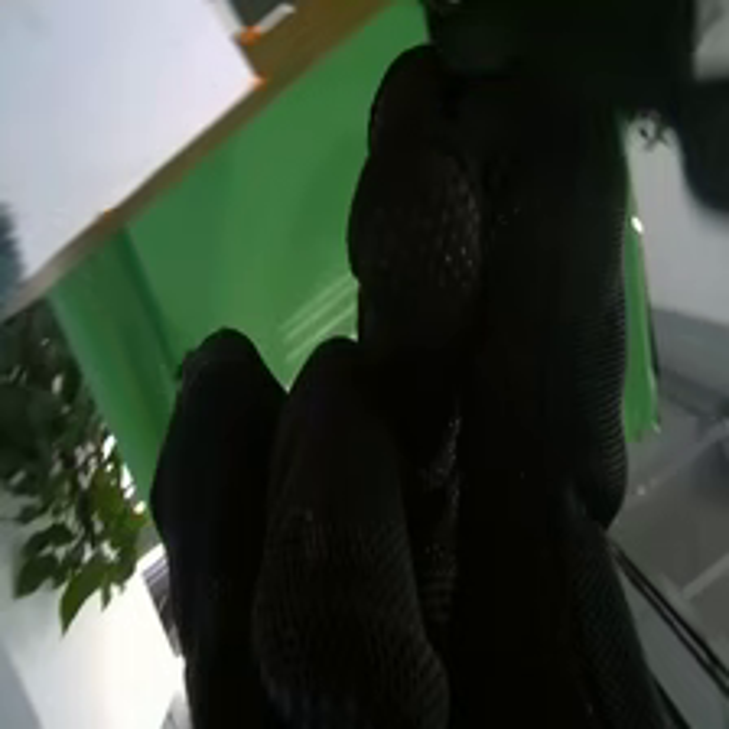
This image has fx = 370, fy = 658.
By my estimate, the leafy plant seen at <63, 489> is 2.44 meters from the camera.
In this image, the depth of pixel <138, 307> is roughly 1.32 meters.
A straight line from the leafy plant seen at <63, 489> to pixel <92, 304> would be 1.69 meters long.
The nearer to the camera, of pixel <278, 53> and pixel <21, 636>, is pixel <278, 53>.
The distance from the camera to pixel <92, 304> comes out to 1.28 meters.
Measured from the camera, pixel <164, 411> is 1.37 meters away.
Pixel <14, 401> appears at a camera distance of 2.28 meters.
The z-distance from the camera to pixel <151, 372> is 1.35 meters.
